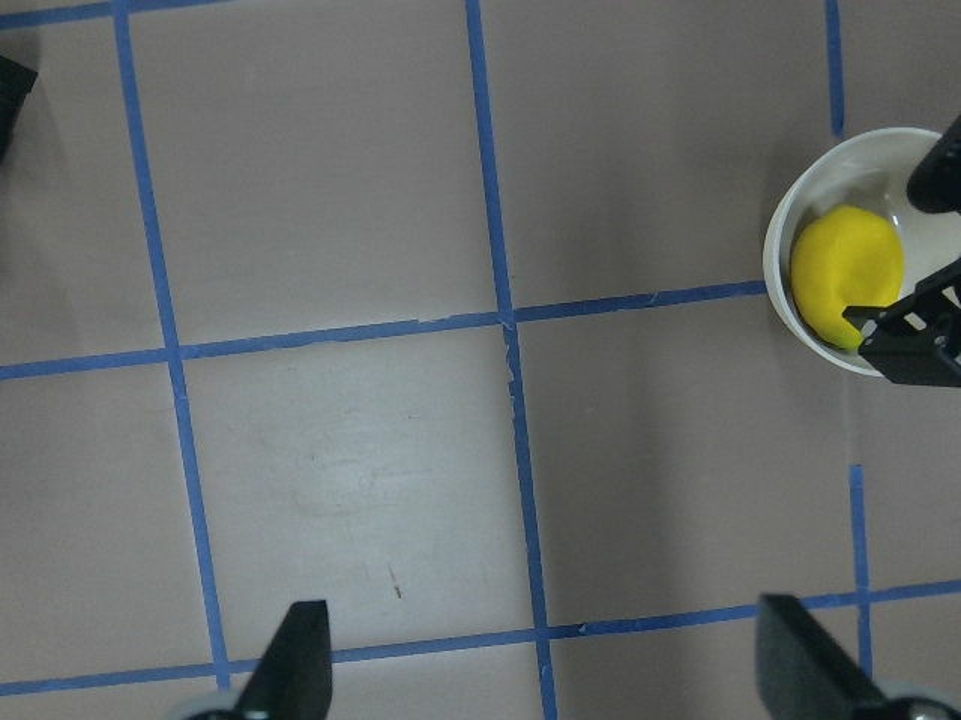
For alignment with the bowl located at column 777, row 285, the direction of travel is right.
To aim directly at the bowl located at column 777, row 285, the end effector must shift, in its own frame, up.
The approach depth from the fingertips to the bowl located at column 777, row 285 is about 0.291 m.
